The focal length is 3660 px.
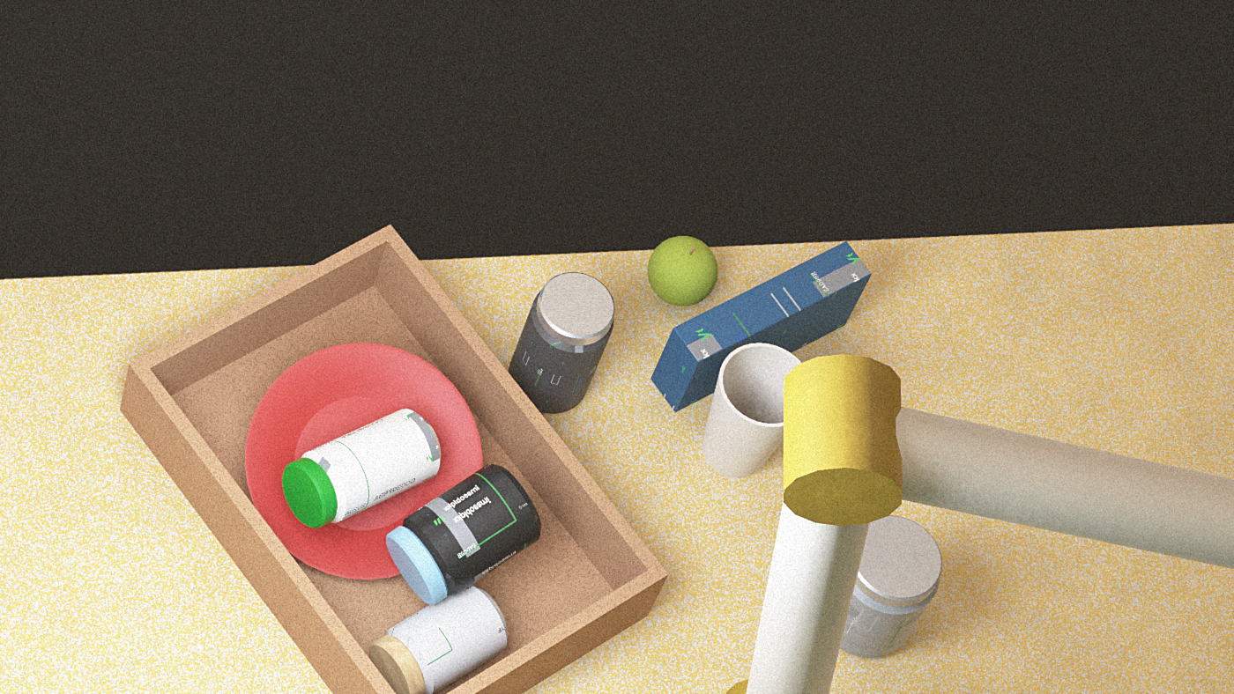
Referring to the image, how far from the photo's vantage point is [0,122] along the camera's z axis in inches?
150.91

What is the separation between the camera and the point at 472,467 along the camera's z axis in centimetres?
295.1

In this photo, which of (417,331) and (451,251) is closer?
(417,331)

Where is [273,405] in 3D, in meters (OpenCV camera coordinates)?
(-0.275, 0.047, 2.929)

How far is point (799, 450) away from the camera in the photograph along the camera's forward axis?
7.832 ft

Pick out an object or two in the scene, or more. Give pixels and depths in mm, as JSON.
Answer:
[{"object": "jar", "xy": [891, 586], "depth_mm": 2917}]

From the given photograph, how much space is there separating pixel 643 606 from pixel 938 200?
1.206 metres

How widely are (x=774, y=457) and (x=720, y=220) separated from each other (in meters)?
0.916

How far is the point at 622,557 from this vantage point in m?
2.940

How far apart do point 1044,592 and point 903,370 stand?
0.762 ft

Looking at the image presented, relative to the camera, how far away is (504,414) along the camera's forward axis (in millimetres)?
2992

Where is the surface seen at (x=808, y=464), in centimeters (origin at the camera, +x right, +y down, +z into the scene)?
(12.4, 7.6, 237.6)

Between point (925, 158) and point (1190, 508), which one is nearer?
point (1190, 508)

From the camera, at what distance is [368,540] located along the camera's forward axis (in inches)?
115.58

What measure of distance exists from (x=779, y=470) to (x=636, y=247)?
883 millimetres

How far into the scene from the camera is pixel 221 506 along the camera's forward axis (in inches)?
113.74

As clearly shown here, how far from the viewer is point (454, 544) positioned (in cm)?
284.8

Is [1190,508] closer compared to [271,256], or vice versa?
[1190,508]
